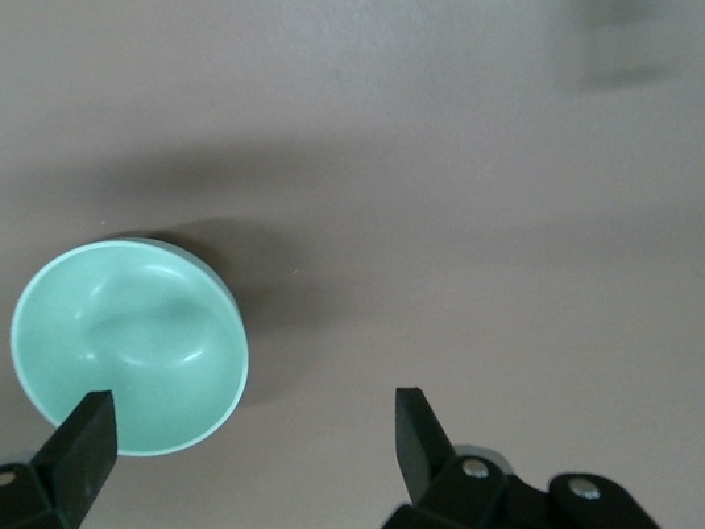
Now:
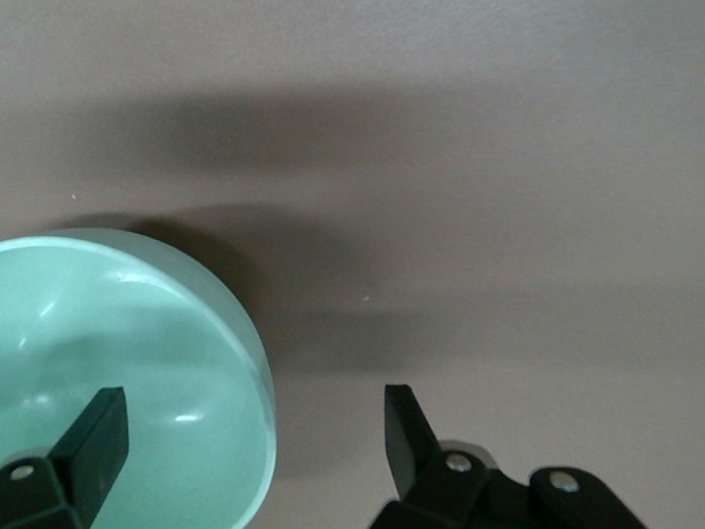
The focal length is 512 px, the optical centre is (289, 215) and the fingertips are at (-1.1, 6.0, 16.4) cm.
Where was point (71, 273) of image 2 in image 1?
[108, 270]
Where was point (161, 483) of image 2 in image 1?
[167, 403]
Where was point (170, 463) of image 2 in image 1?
[173, 389]
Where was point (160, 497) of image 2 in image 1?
[169, 411]
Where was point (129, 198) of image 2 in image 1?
[140, 220]
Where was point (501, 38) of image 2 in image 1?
[356, 112]
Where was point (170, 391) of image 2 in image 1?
[173, 344]
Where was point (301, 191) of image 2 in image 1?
[250, 208]
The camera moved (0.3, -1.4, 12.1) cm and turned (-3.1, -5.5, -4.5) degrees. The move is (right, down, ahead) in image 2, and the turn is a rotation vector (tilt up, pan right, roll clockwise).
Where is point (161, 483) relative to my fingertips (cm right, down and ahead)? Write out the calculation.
In image 1: (167, 403)
Lens distortion: small
With the camera's turn undone = (167, 403) rotated by (3.1, 5.5, 4.5) degrees = (207, 361)
Parallax in y = 361 − 483 = -122 px
Pixels from centre = 361 − 215 = 146 px
Depth = (focal length × move down − pixels from centre × move ahead) ÷ parallax = (512 × (-1.4) − 146 × 12.1) ÷ (-122) = (-716.8 − 1766.6) ÷ (-122) = -2483.4 ÷ (-122) = 20.4 cm
Right of the camera = (x − centre x) × depth ÷ focal length = (161 − 289) × 20.4 ÷ 512 = -5.1 cm
Down from the camera = (y − centre y) × depth ÷ focal length = (483 − 215) × 20.4 ÷ 512 = 10.7 cm
From the fingertips = (right, down, depth) − fingertips = (-5.1, 10.7, 20.4) − (-1.1, 6.0, 16.4) = (-4.0, 4.7, 4.0) cm
Between the fingers? no
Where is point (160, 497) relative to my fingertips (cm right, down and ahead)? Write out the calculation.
In image 1: (169, 411)
Lens distortion: small
With the camera's turn undone = (169, 411) rotated by (3.1, 5.5, 4.5) degrees = (208, 369)
Parallax in y = 369 − 497 = -128 px
Pixels from centre = 369 − 215 = 154 px
Depth = (focal length × move down − pixels from centre × move ahead) ÷ parallax = (512 × (-1.4) − 154 × 12.1) ÷ (-128) = (-716.8 − 1863.4) ÷ (-128) = -2580.2 ÷ (-128) = 20.2 cm
Right of the camera ≈ -5.2 cm
Down from the camera ≈ 11.3 cm
From the fingertips = (right, down, depth) − fingertips = (-5.2, 11.3, 20.2) − (-1.1, 6.0, 16.4) = (-4.1, 5.3, 3.8) cm
Between the fingers? no
